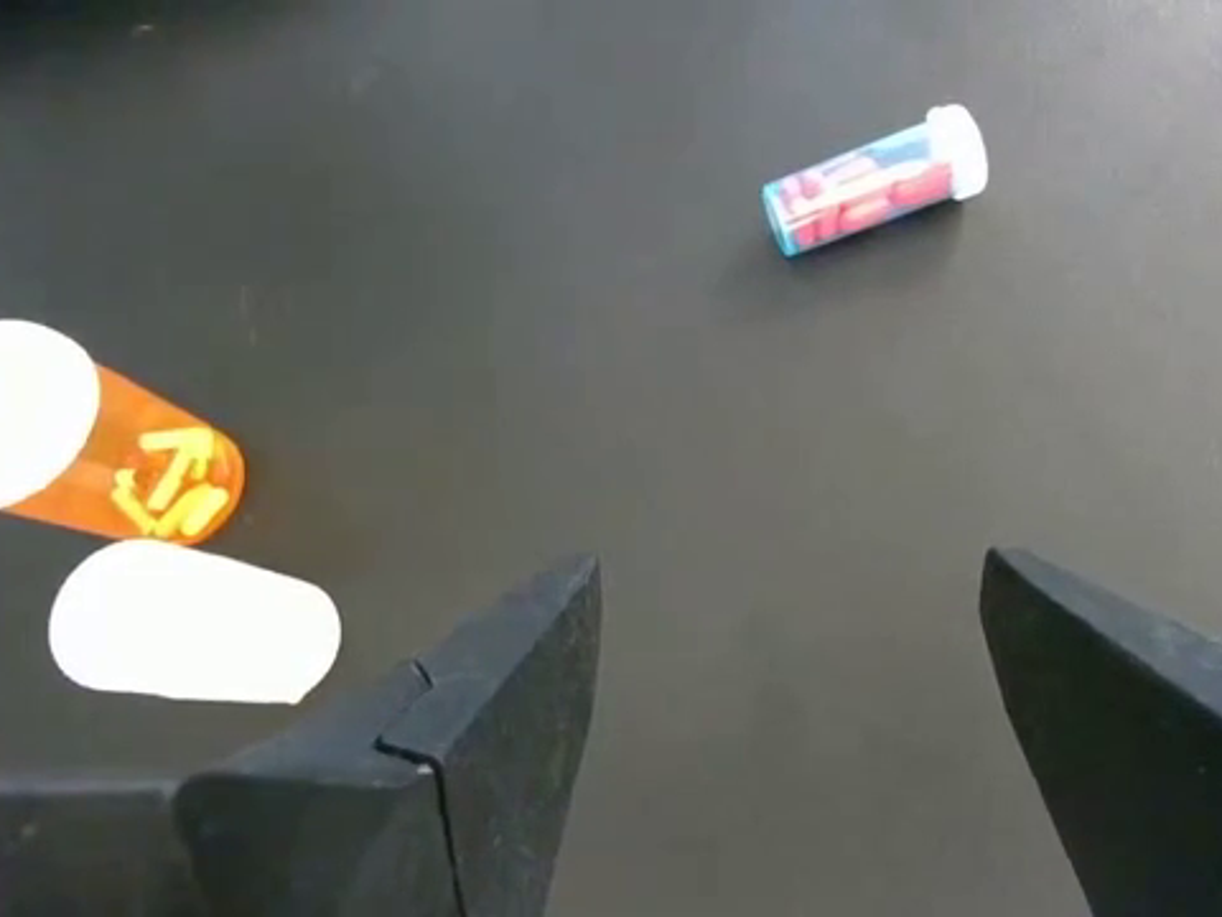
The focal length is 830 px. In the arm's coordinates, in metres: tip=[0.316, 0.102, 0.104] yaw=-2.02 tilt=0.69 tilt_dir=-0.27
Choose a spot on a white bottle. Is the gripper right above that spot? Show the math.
White bottle: pixel (192, 627)
Going straight down, the gripper lands at: (837, 664)
Gap right in the image ≈ -0.139 m
Gap up in the image ≈ 0.004 m
Image right, in the arm's axes = (cos(yaw), sin(yaw)) = (cos(-2.02), sin(-2.02)) = (-0.434, -0.901)
Image up, in the arm's axes = (-sin(yaw), cos(yaw)) = (0.901, -0.434)
Move = gap right × image right + gap up × image up = -0.139 × (-0.434, -0.901) + 0.004 × (0.901, -0.434) = (0.064, 0.124) m
Goal = tip + move = (0.316, 0.102) + (0.064, 0.124) = (0.380, 0.226) m
Distance to move = √(0.064² + 0.124²) = 0.140 m
Lined up (within 0.02 m)? 0.140 ≥ 0.02, so no
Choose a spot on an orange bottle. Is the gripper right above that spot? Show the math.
Orange bottle: pixel (80, 472)
Going straight down, the gripper lands at: (837, 664)
Gap right in the image ≈ -0.173 m
Gap up in the image ≈ 0.039 m
Image right, in the arm's axes = (cos(yaw), sin(yaw)) = (cos(-2.02), sin(-2.02)) = (-0.434, -0.901)
Image up, in the arm's axes = (-sin(yaw), cos(yaw)) = (0.901, -0.434)
Move = gap right × image right + gap up × image up = -0.173 × (-0.434, -0.901) + 0.039 × (0.901, -0.434) = (0.110, 0.139) m
Goal = tip + move = (0.316, 0.102) + (0.110, 0.139) = (0.426, 0.241) m
Distance to move = √(0.110² + 0.139²) = 0.177 m
Lined up (within 0.02 m)? 0.177 ≥ 0.02, so no
